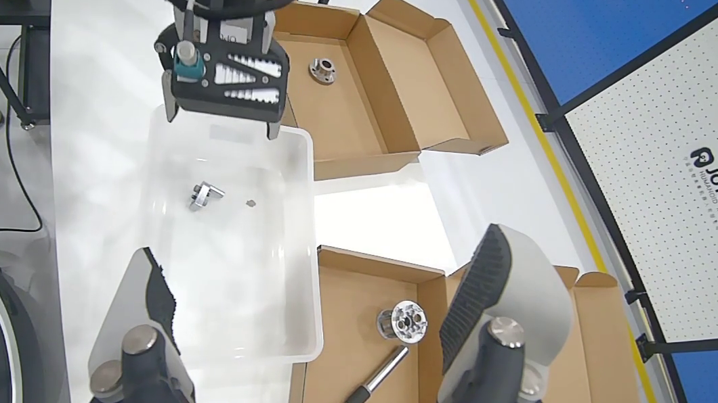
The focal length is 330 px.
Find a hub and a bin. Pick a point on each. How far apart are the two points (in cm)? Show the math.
Hub: at (404, 324), depth ≈ 44.6 cm
Bin: at (306, 176), depth ≈ 43.3 cm
Offset in the image plane ≈ 24.1 cm
Depth offset = 44.6 - 43.3 = 1.3 cm
Distance = √(offset in the image plane² + depth offset²) = √(24.1² + 1.3²) = 24.1 cm
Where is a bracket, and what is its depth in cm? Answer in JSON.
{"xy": [206, 195], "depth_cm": 44.8}
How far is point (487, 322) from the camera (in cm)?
7.8
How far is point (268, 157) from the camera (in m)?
0.492
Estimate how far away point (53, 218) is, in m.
0.908
